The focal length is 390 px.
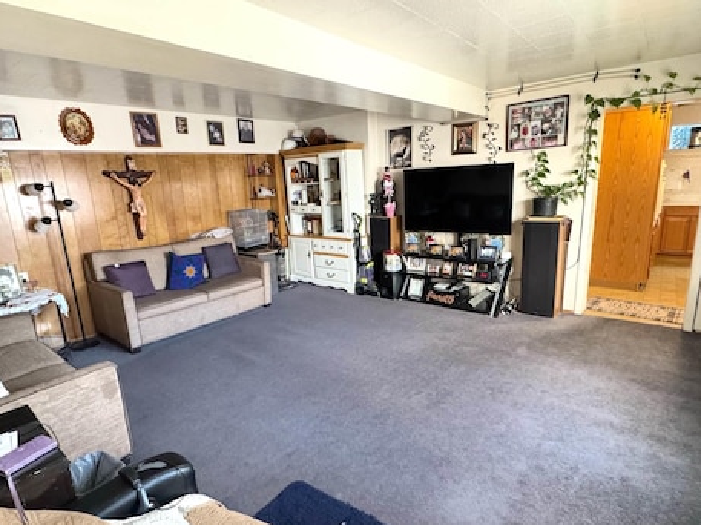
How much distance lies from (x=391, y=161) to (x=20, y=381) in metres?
4.20

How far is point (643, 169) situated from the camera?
15.3ft

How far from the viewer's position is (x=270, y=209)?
5609 millimetres

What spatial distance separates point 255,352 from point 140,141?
2.58 metres

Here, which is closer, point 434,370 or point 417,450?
point 417,450

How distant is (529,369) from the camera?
2914mm

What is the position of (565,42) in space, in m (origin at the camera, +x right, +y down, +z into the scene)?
(1.46, -1.49, 2.75)

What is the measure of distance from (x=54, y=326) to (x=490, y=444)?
152 inches

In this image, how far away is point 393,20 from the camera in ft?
7.29

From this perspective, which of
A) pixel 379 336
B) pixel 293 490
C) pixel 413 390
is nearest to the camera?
pixel 293 490

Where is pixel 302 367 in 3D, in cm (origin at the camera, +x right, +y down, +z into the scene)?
(-38, 83, 304)

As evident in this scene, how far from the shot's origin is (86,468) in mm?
1635

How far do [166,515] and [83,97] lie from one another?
151 inches

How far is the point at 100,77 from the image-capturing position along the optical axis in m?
2.85

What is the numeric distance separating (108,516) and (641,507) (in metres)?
2.09

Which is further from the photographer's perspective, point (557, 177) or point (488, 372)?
point (557, 177)

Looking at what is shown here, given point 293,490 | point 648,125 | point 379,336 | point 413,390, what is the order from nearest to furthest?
point 293,490, point 413,390, point 379,336, point 648,125

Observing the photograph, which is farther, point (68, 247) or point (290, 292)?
point (290, 292)

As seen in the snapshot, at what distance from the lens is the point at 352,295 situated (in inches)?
196

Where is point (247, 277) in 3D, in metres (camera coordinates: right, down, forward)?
(-1.18, 0.18, 4.44)

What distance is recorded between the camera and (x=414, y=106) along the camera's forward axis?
339 cm

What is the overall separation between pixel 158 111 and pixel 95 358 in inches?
103

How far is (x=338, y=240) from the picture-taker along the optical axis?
5122 mm
